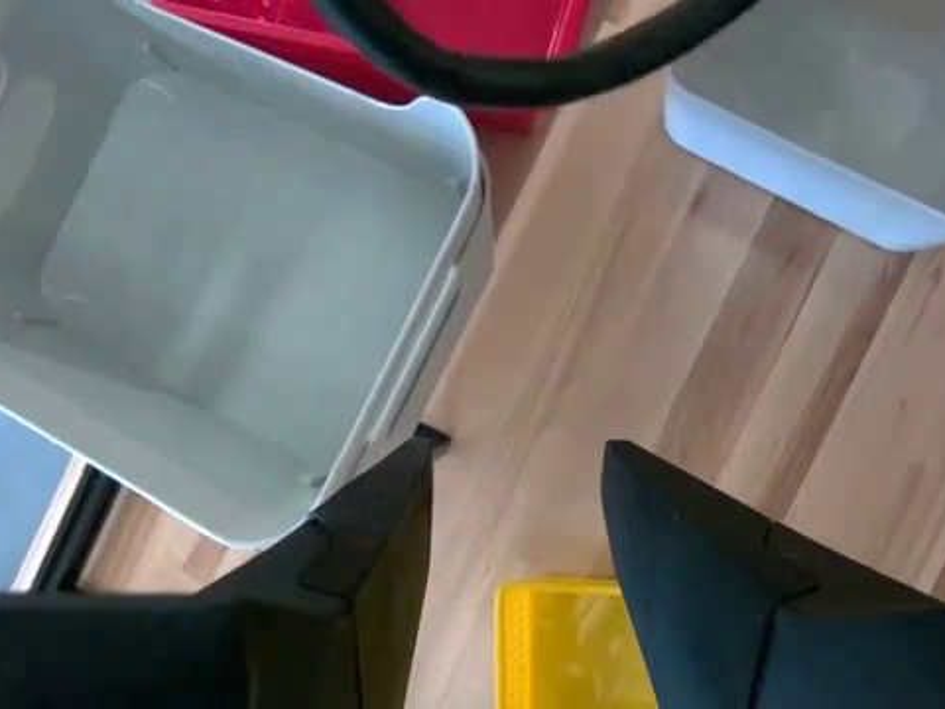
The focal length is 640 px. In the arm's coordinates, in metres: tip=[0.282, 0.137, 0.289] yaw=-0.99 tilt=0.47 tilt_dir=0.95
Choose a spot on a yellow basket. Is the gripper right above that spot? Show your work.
Yellow basket: at (569, 656)
Going straight down, the gripper lands at: (576, 433)
Offset right in the picture ≈ -0.005 m
Offset up in the picture ≈ -0.139 m
Picture right, in the arm's axes = (cos(yaw), sin(yaw)) = (cos(-0.99), sin(-0.99)) = (0.549, -0.836)
Picture up, in the arm's axes = (-sin(yaw), cos(yaw)) = (0.836, 0.549)
Move = offset right × picture right + offset up × picture up = -0.005 × (0.549, -0.836) + (-0.139) × (0.836, 0.549) = (-0.119, -0.072) m
Target = tip + move = (0.282, 0.137) + (-0.119, -0.072) = (0.163, 0.065) m
Distance to move = √((-0.119)² + (-0.072)²) = 0.139 m
Lined up (within 0.02 m)? 0.139 ≥ 0.02, so no
